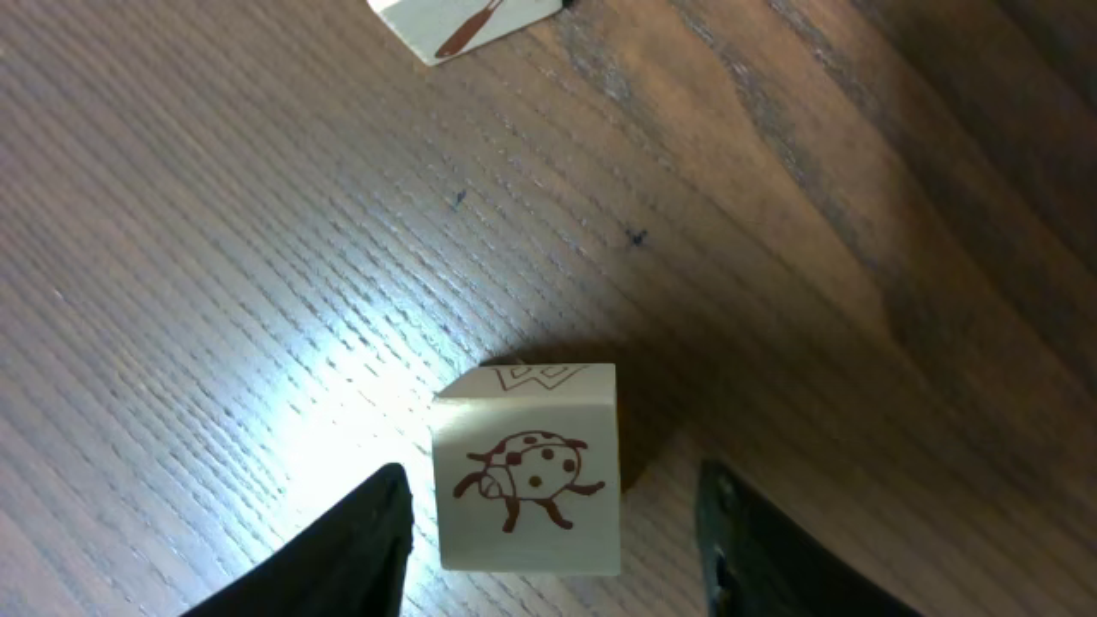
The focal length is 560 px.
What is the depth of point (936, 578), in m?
0.113
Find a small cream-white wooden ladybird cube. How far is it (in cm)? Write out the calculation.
Location: (523, 419)
Edges: (437, 472), (618, 469)
Size in pixels = √((618 − 437)² + (472 − 469)²) = 181 px
Physical size ≈ 3.0 cm
Depth = focal length × physical size / size in pixels = 560 × 3.0 / 181 = 9.3 cm
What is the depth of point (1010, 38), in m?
0.103
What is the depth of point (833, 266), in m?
0.111
